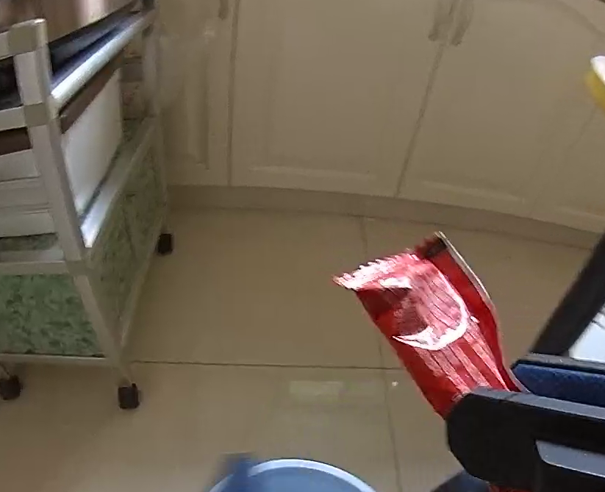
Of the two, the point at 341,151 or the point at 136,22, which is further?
the point at 341,151

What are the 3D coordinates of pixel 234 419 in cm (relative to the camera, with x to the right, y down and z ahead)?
(-12.5, 29.6, 76.6)

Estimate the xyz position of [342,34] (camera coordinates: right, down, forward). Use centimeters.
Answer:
(6.6, -43.7, 88.0)

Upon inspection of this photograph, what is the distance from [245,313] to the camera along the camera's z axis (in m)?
0.942

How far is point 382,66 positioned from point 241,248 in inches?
20.18

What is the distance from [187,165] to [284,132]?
0.798 ft

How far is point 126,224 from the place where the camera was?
77.3cm

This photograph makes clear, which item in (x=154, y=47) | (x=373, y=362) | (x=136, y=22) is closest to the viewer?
(x=136, y=22)

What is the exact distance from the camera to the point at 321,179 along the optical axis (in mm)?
1122

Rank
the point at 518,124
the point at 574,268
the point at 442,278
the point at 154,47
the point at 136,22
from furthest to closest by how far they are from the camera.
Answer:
the point at 574,268, the point at 518,124, the point at 154,47, the point at 136,22, the point at 442,278

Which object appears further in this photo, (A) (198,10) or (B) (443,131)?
(B) (443,131)

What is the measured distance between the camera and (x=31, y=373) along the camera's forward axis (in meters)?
0.791

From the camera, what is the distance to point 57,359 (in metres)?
0.729

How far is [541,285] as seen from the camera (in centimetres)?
108.4

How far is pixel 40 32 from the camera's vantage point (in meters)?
0.378

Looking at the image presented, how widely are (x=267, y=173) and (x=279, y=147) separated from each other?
3.03 inches

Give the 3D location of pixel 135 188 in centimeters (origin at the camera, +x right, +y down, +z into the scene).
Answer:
(-30.1, -11.4, 80.3)

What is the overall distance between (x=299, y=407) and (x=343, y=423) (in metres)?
0.084

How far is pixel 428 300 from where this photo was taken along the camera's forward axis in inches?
4.86

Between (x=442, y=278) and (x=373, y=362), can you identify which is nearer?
(x=442, y=278)

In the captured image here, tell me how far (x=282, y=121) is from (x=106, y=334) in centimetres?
58.5

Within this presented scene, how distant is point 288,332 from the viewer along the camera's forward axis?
0.915m

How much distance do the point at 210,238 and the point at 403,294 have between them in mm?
1001
